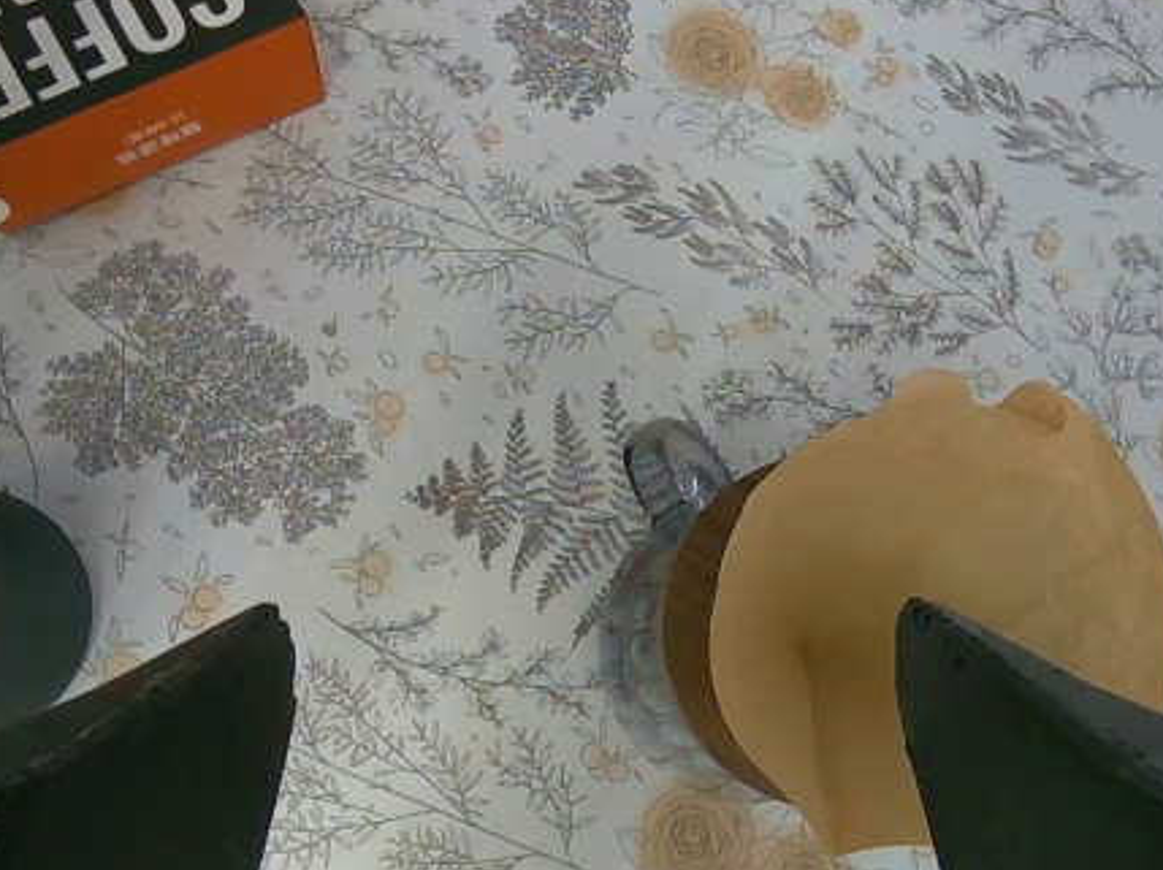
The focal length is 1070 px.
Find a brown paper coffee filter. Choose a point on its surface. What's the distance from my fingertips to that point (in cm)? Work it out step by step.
Where the fingertips would meet: at (588, 635), depth: about 14.9 cm
Brown paper coffee filter: at (1004, 513), depth: about 23.0 cm
Ahead = object depth - fingertip depth = 23.0 - 14.9 = 8.1 cm
Right of the fingertips: about 8.9 cm
Down from the fingertips: about -1.6 cm
Straight-line distance = sqrt(ahead^2 + right^2 + down^2) = sqrt(8.1^2 + 8.9^2 + (-1.6)^2) = 12.1 cm
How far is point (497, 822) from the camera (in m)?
0.380
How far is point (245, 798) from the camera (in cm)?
12.8
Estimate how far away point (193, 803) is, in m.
0.112
